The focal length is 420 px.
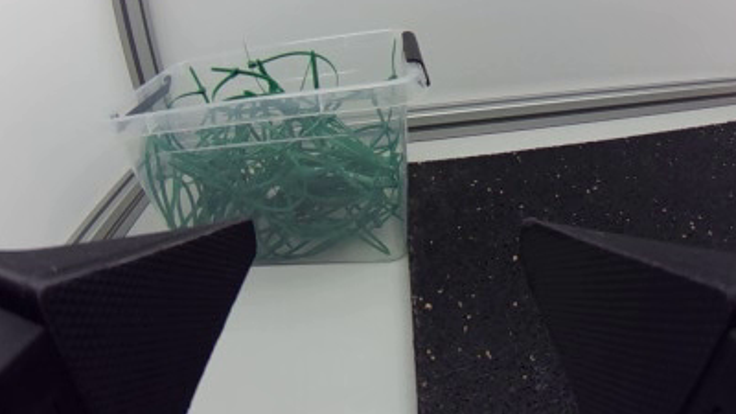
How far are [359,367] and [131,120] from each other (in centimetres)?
26.1

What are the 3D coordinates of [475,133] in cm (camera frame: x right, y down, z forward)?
(15.1, -10.1, 56.6)

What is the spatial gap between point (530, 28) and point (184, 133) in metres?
0.48

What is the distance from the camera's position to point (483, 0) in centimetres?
50.3

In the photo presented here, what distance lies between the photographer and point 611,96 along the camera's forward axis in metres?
0.53

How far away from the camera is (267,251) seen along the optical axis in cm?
38.8

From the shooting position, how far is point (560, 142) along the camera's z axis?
1.687ft

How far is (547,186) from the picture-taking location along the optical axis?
0.42 metres

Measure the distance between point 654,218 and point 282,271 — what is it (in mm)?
365

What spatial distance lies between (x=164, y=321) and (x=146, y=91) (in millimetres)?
384

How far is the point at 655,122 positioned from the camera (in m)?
0.52

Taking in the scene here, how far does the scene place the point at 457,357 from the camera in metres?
0.28

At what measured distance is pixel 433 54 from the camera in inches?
21.74

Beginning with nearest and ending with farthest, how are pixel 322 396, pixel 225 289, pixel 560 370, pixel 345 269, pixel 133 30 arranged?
pixel 225 289
pixel 560 370
pixel 322 396
pixel 345 269
pixel 133 30

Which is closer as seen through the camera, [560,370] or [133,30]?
[560,370]

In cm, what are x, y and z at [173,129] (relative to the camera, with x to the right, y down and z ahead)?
(-15.0, -5.4, 29.3)

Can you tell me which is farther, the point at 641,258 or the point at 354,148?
the point at 354,148

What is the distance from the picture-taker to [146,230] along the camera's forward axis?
18.46 inches

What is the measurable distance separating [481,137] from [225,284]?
512 millimetres

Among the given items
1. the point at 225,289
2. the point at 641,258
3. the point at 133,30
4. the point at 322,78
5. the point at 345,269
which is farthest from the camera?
the point at 133,30

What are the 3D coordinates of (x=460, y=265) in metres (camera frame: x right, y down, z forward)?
(0.078, 0.052, 0.348)

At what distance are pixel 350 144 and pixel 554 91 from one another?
1.357 ft

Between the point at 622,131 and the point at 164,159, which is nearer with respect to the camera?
the point at 164,159
